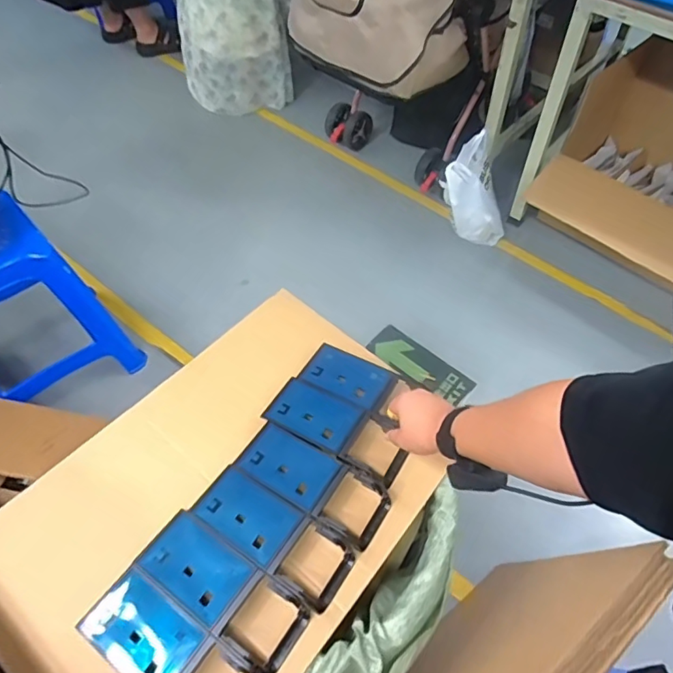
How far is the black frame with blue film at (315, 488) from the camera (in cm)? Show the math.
Edge pixels: (250, 443), (374, 518)
Actual size ≈ 19.4 cm
Size in the image = √((374 - 250)² + (518 - 443)²) = 145 px
Focal length ≈ 510 px
Depth = focal length × actual size / size in the image = 510 × 19.4 / 145 = 68.2 cm
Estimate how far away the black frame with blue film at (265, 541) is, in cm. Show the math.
Edge pixels: (209, 490), (331, 581)
Actual size ≈ 19.1 cm
Size in the image = √((331 - 209)² + (581 - 490)²) = 152 px
Depth = focal length × actual size / size in the image = 510 × 19.1 / 152 = 64.1 cm
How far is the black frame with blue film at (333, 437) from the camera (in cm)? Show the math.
Edge pixels: (277, 396), (402, 462)
Actual size ≈ 20.3 cm
Size in the image = √((402 - 277)² + (462 - 396)²) = 141 px
Depth = focal length × actual size / size in the image = 510 × 20.3 / 141 = 73.4 cm
